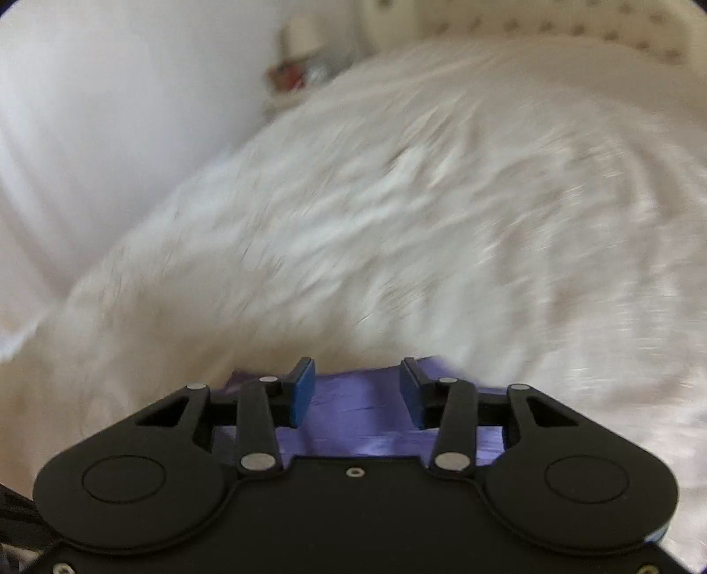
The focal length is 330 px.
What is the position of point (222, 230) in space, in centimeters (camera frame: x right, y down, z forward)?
(-20.4, -9.7, 46.0)

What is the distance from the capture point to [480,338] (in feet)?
0.82

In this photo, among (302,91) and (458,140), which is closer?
(458,140)

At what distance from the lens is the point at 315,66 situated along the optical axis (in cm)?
143.5

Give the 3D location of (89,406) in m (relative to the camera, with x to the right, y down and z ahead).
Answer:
(-0.314, 0.131, 0.273)

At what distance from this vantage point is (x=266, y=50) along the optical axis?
54.00 inches

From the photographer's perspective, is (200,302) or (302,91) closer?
(200,302)

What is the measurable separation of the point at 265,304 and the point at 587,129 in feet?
1.91

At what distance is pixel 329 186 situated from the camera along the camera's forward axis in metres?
0.47

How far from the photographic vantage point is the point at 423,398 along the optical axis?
0.10 metres

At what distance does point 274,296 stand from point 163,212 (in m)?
0.41

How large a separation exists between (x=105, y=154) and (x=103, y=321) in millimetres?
1019

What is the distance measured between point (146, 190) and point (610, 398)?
4.959ft

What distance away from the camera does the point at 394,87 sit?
2.494ft

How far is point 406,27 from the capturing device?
1178 mm

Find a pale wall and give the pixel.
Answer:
(89, 111)

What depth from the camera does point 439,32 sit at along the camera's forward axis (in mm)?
1129

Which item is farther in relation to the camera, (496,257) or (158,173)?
(158,173)
